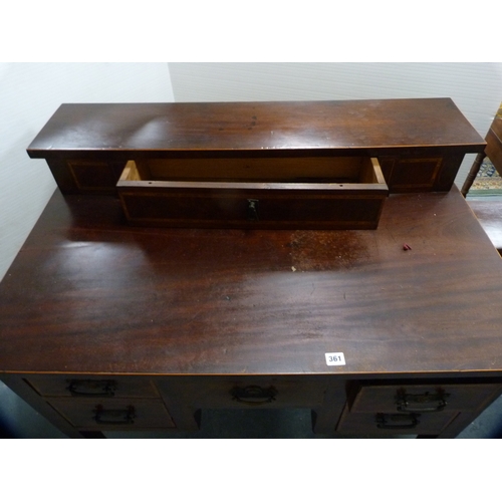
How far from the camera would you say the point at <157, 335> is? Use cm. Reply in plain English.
The camera depth at the point at <157, 335> is 79.4 cm.
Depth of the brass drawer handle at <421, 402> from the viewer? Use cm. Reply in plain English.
The brass drawer handle at <421, 402> is at a depth of 82.2 cm.
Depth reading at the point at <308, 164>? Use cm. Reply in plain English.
The z-distance from the camera to the point at <308, 164> is 107.2 cm.
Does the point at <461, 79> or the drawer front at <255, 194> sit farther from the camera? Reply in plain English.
From the camera's viewpoint, the farther of the point at <461, 79> and the drawer front at <255, 194> is the point at <461, 79>.
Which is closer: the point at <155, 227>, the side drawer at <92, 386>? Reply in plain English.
The nearer to the camera, of the point at <155, 227> and the side drawer at <92, 386>, is the side drawer at <92, 386>.
